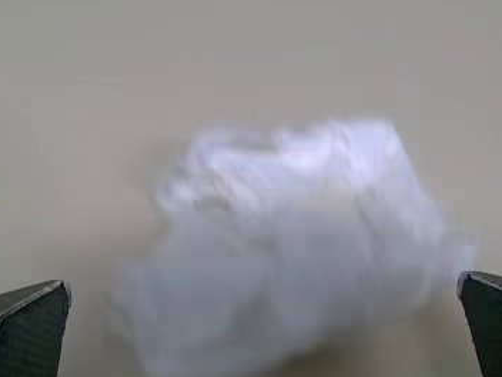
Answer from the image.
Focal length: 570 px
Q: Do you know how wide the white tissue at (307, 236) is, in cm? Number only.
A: 7.8
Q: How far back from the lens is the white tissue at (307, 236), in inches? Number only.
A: 5.0
